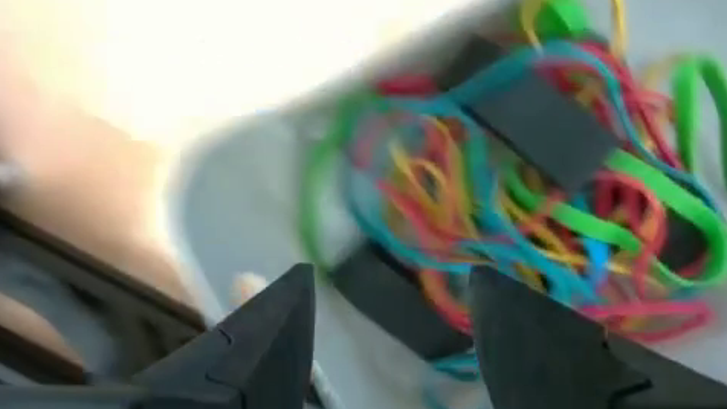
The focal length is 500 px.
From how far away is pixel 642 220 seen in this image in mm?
154

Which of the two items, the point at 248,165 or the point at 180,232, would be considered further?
the point at 248,165

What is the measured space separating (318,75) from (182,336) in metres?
0.117

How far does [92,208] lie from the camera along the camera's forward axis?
204 millimetres

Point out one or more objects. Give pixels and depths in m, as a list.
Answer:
- bin (220, 211): 0.138 m

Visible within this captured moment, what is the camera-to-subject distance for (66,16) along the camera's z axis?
0.188m

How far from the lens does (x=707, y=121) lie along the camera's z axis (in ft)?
0.600

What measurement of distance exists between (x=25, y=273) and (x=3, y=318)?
0.048m

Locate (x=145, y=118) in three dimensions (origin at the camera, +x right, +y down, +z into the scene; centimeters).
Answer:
(-8.9, -3.5, 19.5)

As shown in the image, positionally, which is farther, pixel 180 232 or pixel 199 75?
pixel 199 75

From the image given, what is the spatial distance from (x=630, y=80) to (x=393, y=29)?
8.1 centimetres

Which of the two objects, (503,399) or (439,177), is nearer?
(503,399)

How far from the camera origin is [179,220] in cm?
11.9

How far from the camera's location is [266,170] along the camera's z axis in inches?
7.58

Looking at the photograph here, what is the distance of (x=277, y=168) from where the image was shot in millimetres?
193

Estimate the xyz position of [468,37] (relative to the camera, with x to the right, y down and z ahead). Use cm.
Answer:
(3.3, -5.3, 15.8)

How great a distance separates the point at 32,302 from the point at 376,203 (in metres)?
0.141

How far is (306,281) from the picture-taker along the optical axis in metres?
0.095
